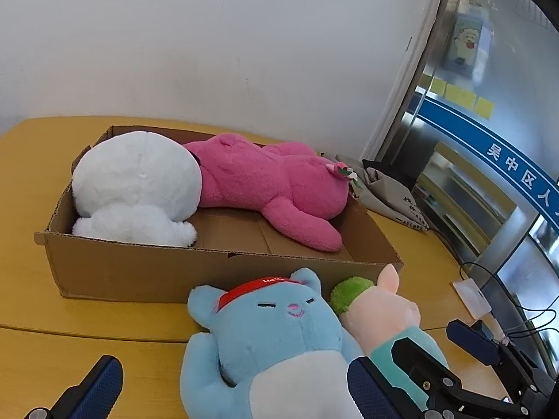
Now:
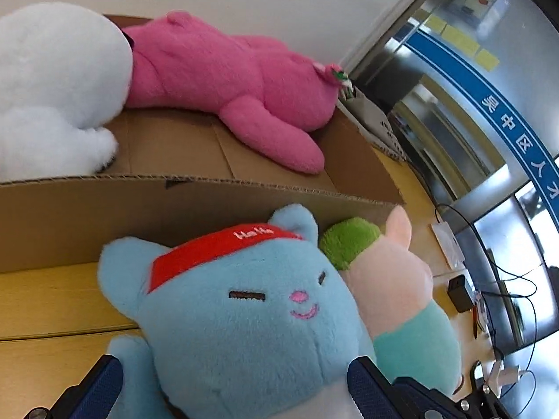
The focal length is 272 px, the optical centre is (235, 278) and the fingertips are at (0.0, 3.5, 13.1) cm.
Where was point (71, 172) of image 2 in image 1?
[172, 245]
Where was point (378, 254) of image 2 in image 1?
[368, 298]
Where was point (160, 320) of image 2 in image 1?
[220, 322]
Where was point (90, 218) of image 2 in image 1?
[185, 272]
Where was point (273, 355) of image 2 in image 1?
[278, 332]
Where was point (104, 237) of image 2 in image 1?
[191, 285]
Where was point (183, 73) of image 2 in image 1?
[234, 183]
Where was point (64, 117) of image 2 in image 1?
[166, 214]
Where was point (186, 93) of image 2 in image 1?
[237, 197]
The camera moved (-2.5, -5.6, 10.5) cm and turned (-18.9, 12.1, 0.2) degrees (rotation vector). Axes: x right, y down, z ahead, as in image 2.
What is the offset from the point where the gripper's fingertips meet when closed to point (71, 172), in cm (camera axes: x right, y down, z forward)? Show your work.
In image 1: (172, 245)
Lens distortion: too large to triangulate
Depth by eye ≈ 13.2 cm
Right of the camera ≈ -9.8 cm
Down from the camera ≈ -6.3 cm
From the fingertips = (right, down, depth) - fingertips = (-9.8, -6.3, 13.2) - (0.0, 3.5, 13.1) = (-9.8, -9.8, 0.1) cm
Between the fingers? no
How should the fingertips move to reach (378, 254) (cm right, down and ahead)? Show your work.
In image 1: (368, 298)
Lens distortion: significant, but it mostly cancels in the depth
Without the rotation = (368, 298) rotated by (18.9, -12.1, -0.2) degrees = (305, 208)
Disparity in x = 305 - 378 = -73 px
Pixels from centre = 305 - 235 = 70 px
Depth = (focal length * move right - pixels from centre * move ahead) / disparity = (272 * (-2.5) - 70 * 10.5) / (-73) = (-680 - 735) / (-73) = -1415 / (-73) = 19.4 cm
Right of the camera ≈ 11.3 cm
Down from the camera ≈ -1.9 cm
From the fingertips = (right, down, depth) - fingertips = (11.3, -1.9, 19.4) - (0.0, 3.5, 13.1) = (11.3, -5.4, 6.3) cm
Between the fingers? no
